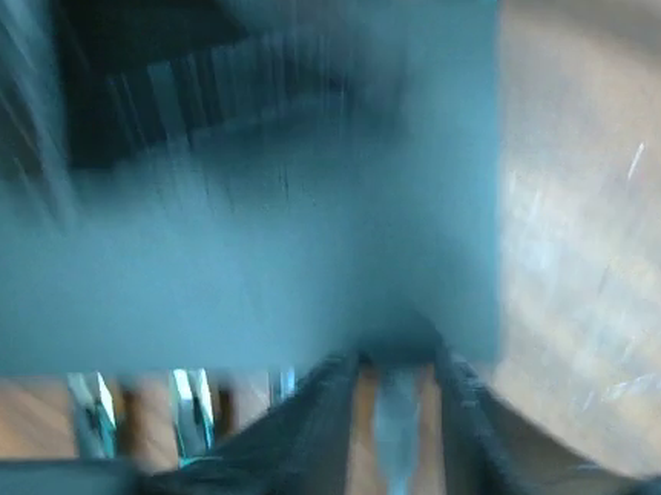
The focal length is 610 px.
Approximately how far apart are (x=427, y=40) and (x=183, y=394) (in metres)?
0.125

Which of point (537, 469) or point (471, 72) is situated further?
point (471, 72)

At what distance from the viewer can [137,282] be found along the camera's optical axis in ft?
0.545

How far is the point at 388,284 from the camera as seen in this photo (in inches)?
6.12

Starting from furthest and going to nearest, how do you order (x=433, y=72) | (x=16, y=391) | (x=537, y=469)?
(x=16, y=391) > (x=433, y=72) > (x=537, y=469)

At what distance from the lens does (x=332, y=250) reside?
0.156 metres

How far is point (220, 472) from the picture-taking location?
3.07 inches

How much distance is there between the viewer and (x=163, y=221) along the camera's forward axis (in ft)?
0.537

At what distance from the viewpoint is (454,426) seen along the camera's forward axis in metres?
0.095

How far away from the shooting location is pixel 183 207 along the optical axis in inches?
6.39

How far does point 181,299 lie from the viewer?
0.163 metres

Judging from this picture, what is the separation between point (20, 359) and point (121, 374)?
0.029 m

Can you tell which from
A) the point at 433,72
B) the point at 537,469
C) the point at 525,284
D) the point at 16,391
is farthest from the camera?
the point at 16,391

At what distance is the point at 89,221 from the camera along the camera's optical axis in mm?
167

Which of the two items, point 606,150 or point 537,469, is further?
point 606,150

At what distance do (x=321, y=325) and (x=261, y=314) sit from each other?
16 millimetres

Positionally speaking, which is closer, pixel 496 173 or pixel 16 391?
pixel 496 173

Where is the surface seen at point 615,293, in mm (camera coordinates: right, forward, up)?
(86, 174, -14)

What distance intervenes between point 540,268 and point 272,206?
0.082 m

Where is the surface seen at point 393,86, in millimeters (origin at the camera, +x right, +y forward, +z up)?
(16, 149, 39)

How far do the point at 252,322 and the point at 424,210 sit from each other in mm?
54

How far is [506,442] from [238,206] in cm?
9.6

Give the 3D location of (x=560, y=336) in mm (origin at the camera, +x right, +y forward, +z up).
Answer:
(70, 177, -27)
